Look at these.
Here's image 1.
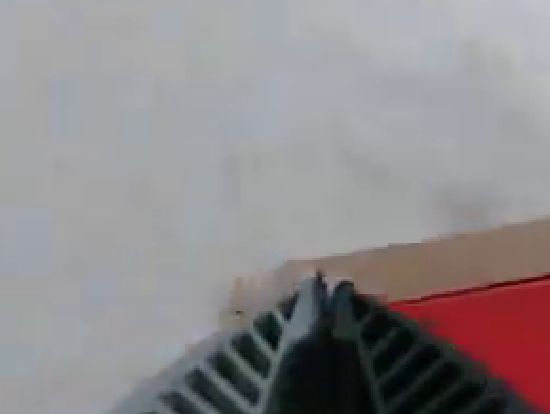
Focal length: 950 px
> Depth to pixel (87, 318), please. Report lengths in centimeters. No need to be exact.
16 centimeters
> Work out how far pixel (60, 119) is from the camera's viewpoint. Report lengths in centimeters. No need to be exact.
16 centimeters
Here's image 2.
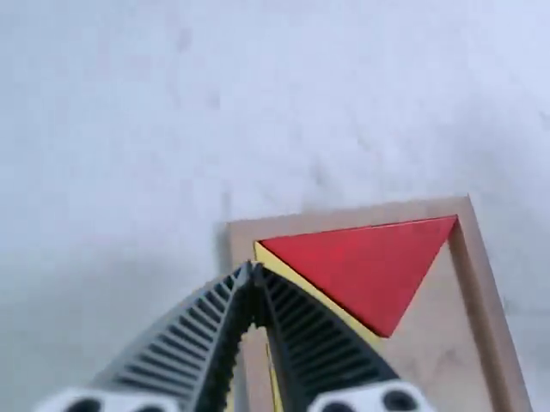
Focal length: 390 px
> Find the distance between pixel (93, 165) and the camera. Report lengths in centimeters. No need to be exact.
17 centimeters
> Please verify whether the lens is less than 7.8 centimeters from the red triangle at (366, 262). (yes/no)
No
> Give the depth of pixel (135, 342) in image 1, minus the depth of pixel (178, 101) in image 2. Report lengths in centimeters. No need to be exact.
-3 centimeters
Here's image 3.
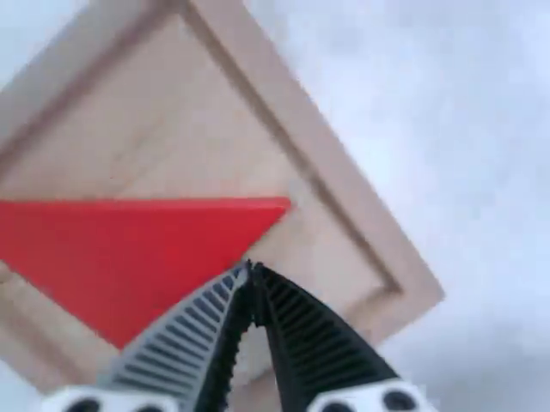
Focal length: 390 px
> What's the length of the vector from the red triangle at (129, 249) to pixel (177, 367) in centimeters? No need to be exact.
4 centimeters
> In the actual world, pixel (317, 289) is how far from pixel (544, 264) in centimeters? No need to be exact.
7 centimeters
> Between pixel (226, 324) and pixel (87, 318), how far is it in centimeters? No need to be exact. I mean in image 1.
2 centimeters
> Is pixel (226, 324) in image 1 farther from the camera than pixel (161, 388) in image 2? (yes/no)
Yes
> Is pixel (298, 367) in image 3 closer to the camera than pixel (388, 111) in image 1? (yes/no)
Yes
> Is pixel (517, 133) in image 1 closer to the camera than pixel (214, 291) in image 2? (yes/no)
No
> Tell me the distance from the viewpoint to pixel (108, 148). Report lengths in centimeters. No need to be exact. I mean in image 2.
17 centimeters
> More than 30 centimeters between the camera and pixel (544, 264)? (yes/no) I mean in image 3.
No
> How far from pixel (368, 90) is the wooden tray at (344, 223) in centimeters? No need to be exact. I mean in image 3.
4 centimeters
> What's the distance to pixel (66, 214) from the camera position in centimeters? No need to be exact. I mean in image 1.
16 centimeters
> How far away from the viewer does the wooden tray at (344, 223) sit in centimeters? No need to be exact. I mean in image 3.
11 centimeters
